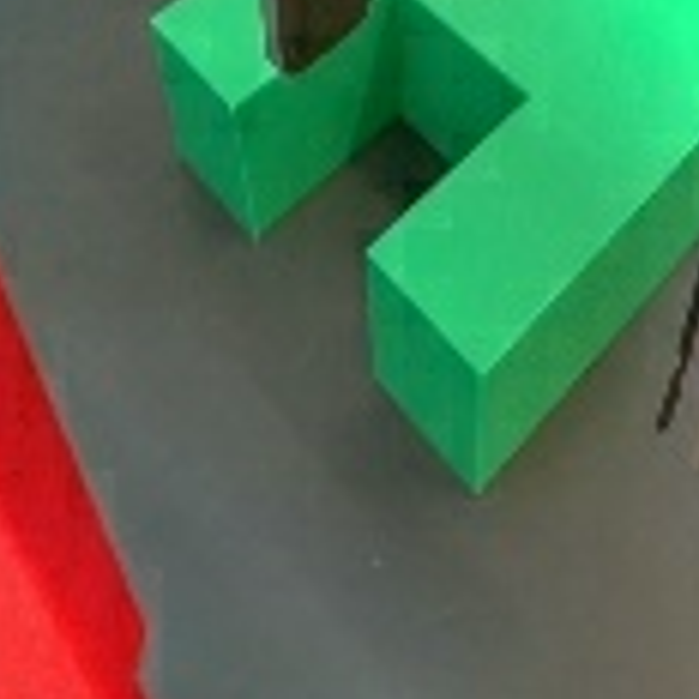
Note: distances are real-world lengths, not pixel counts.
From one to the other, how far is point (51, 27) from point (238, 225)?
0.08 m

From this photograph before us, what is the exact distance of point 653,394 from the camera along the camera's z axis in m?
0.19

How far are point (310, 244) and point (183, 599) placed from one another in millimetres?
69

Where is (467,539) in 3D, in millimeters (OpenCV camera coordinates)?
(23, 27, 178)

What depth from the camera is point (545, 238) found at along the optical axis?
171 millimetres

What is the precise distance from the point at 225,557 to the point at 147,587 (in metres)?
0.01

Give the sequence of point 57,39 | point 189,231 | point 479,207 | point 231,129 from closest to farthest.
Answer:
1. point 479,207
2. point 231,129
3. point 189,231
4. point 57,39

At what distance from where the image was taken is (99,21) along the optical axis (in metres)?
0.26

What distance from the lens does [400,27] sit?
216 millimetres

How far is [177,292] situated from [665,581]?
112 mm

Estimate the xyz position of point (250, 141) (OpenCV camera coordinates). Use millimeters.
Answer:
(-20, -33, 201)

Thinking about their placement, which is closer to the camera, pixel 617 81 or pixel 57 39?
pixel 617 81

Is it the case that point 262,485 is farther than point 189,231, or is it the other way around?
point 189,231

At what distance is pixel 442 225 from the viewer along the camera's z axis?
17.4 centimetres

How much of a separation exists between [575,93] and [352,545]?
0.08 meters

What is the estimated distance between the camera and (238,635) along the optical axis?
173 millimetres

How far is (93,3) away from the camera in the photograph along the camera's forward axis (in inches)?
10.25

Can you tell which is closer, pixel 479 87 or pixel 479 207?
pixel 479 207

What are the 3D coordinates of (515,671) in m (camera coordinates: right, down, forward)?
(0.030, 0.043, 0.165)

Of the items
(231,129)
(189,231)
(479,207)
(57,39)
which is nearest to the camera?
(479,207)

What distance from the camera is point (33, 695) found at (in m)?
0.10

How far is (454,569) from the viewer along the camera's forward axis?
0.575 feet

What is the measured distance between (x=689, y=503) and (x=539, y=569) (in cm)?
3.2
